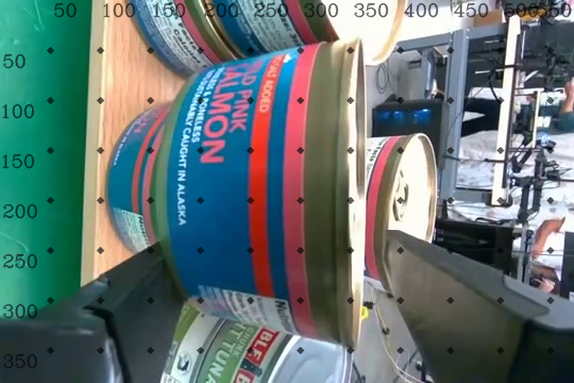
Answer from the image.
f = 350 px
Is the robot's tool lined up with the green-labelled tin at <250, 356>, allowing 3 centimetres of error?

Nope.

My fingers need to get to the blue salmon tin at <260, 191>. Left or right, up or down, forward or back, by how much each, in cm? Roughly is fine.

1 centimetre to the left; 3 centimetres up; 3 centimetres back.

